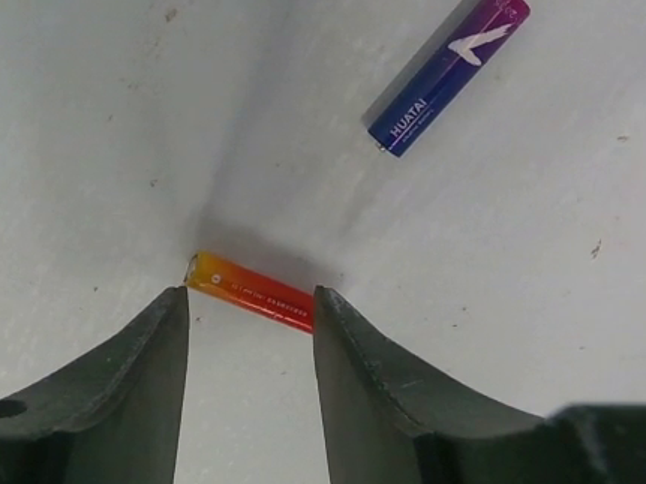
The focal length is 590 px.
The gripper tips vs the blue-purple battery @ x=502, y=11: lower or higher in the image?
In the image, the gripper tips appear lower than the blue-purple battery @ x=502, y=11.
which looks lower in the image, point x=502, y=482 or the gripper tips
In the image, point x=502, y=482 appears lower than the gripper tips.
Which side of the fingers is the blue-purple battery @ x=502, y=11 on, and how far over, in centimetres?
5.5 cm right, more or less.
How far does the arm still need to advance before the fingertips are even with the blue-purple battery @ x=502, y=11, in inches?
It's 1.4 in.
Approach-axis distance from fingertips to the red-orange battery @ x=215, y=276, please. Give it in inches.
0.2 in more.
